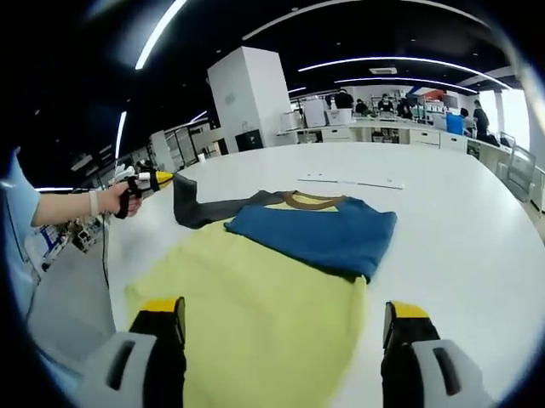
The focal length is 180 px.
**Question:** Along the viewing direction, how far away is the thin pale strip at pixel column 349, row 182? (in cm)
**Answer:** 42.1 cm

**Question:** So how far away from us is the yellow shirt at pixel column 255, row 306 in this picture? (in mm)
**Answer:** 183 mm

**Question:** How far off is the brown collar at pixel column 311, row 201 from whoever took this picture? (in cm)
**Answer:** 36.9 cm

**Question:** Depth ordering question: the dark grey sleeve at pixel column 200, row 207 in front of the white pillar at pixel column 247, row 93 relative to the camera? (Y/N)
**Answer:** Y

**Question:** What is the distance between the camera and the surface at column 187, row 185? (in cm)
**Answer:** 42.7 cm

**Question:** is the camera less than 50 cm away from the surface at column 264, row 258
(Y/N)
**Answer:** Y

